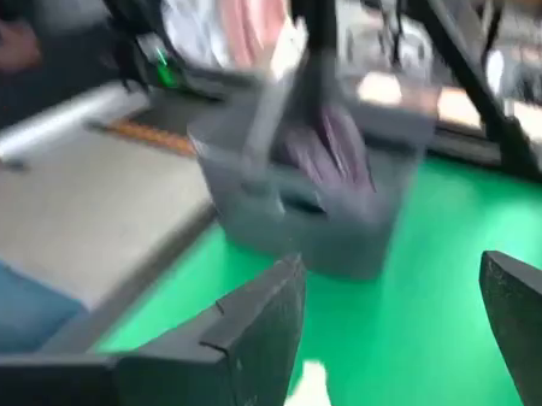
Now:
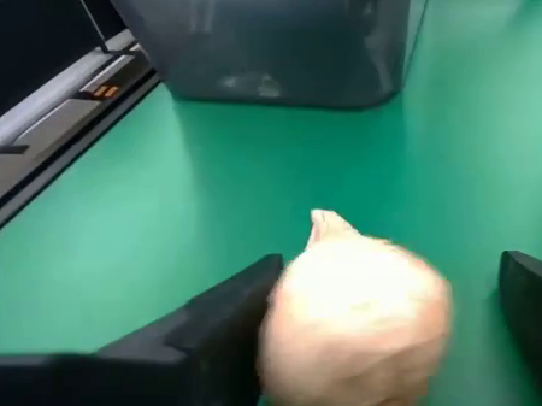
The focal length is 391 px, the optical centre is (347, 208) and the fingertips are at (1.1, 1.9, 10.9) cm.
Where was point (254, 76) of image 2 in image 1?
[288, 249]
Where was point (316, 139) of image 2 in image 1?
[318, 301]
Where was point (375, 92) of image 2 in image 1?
[368, 277]
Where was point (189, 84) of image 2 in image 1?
[241, 236]
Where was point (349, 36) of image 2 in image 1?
[365, 245]
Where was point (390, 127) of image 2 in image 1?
[370, 300]
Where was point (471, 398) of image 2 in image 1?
out of view
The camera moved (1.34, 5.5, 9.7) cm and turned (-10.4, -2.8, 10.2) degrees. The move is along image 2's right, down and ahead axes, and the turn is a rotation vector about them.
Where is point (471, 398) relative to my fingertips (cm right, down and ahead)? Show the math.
Same point in image 1: out of view, so can't triangulate
Estimated depth ≈ 9.5 cm
Right of the camera = (x − centre x) × depth ÷ focal length = (471 − 347) × 9.5 ÷ 391 = 3.0 cm
Down from the camera = (y − centre y) × depth ÷ focal length = (398 − 208) × 9.5 ÷ 391 = 4.6 cm
Offset = (right, down, depth) − fingertips = (3.0, 4.6, 9.5) − (1.1, 1.9, 10.9) = (1.9, 2.7, -1.4) cm
Is that point where the fingertips would close? no
